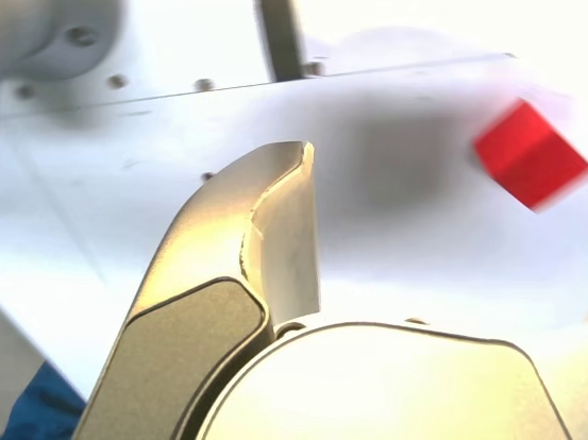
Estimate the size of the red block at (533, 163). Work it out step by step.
Real size ≈ 5.1 cm
Edge pixels: (495, 124), (559, 190)
Apparent size = sqrt((559 - 495)^2 + (190 - 124)^2) = 92 px
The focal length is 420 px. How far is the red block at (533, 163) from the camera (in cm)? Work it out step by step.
Distance from the camera = focal length * real size / apparent size = 420 * 5.1 / 92 = 23.3 cm
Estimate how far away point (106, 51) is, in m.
0.225
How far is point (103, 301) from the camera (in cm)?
37.2
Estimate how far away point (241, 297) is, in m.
0.073
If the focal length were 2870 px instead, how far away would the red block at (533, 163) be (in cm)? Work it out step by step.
Distance from the camera = focal length * real size / apparent size = 2870 * 5.1 / 92 = 159.1 cm
